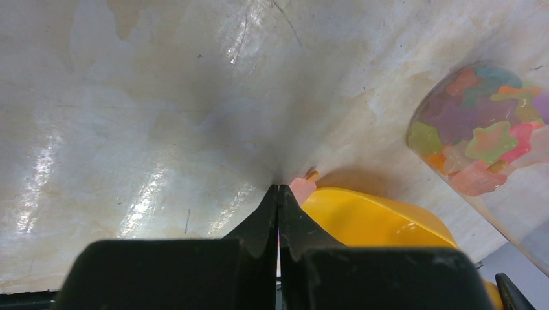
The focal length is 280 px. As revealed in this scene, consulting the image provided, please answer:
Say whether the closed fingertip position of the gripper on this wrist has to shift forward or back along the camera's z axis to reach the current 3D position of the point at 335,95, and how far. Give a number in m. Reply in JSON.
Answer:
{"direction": "back", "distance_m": 0.026}

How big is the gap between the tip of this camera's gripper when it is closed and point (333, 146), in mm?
37

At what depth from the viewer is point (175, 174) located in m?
0.117

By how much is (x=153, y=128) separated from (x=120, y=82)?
0.065ft

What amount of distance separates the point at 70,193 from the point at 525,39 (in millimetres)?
229

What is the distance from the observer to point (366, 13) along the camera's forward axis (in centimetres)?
10.2

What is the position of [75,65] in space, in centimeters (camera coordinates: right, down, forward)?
(-5.7, -2.5, 7.7)

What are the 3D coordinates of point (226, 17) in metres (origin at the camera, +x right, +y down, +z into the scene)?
(-0.016, -0.042, 0.084)

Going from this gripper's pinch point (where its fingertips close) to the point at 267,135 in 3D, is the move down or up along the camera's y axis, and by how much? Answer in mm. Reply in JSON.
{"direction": "up", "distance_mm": 28}

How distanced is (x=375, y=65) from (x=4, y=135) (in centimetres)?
13.3

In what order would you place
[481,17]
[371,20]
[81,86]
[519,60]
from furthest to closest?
1. [519,60]
2. [481,17]
3. [371,20]
4. [81,86]

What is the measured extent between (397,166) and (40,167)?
7.32 inches

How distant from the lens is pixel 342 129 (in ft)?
0.459

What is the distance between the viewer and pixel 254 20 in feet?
0.288

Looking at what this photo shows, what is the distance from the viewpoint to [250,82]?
102 mm

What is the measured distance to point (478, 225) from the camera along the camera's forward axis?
0.397 m

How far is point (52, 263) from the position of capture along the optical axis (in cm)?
12.3

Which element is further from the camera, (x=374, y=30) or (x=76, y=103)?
(x=374, y=30)

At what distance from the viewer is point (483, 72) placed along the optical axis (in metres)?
0.142

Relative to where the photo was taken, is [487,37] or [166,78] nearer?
[166,78]

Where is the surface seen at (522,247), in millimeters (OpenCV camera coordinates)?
(109, 42, 124)

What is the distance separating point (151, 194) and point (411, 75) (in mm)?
131

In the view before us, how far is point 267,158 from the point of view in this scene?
133 millimetres

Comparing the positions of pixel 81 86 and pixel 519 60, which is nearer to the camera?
pixel 81 86

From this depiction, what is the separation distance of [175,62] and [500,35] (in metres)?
0.156

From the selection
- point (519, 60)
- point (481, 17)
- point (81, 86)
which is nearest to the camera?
point (81, 86)

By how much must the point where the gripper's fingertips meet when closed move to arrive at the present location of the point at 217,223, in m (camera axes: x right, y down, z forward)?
(-0.033, 0.018, 0.002)
